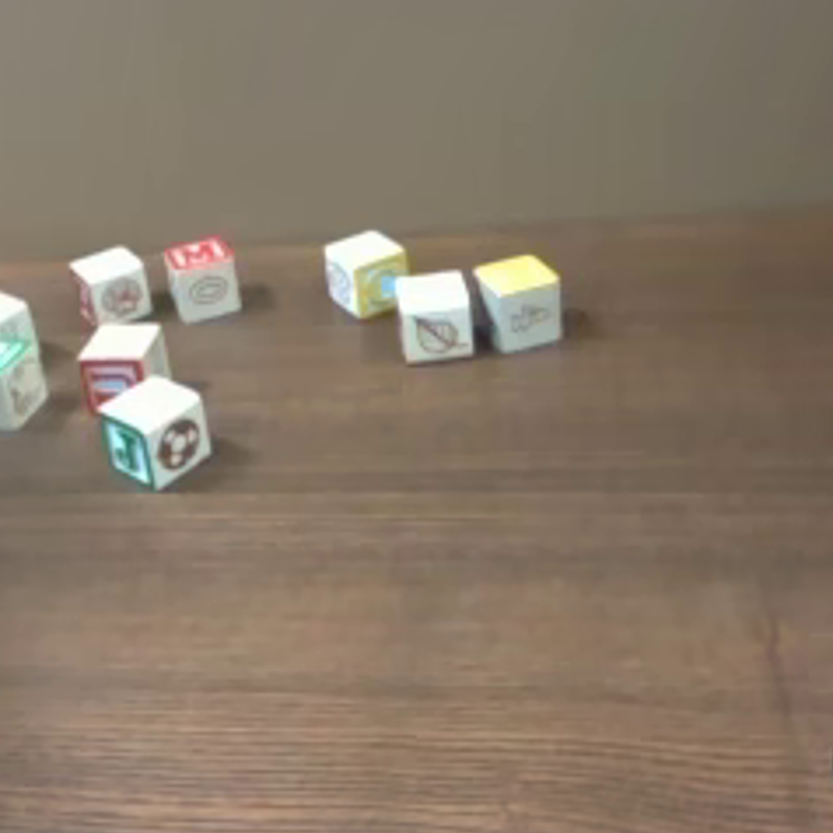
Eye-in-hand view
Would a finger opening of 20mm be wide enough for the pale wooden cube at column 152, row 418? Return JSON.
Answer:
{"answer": false}
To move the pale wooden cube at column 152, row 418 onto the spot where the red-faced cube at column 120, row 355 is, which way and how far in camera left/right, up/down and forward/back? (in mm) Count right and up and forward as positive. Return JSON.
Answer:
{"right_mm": -19, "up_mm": 21, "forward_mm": 47}
